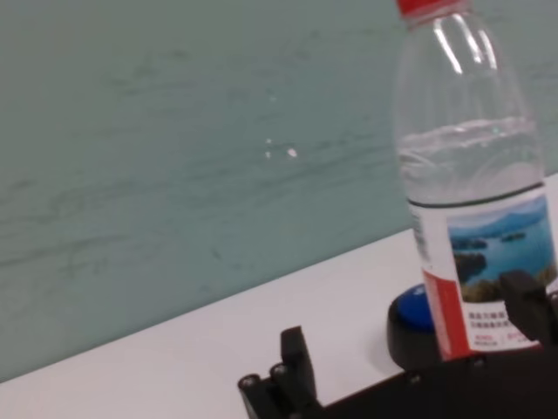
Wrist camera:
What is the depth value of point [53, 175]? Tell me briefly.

Somewhere near 46.2 centimeters.

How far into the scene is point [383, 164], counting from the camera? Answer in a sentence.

It's about 58.7 centimeters away.

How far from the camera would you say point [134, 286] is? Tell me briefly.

50.4 centimeters or so.

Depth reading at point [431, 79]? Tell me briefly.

Close to 22.6 centimeters.

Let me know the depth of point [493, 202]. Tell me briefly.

Looks like 22.0 centimeters.

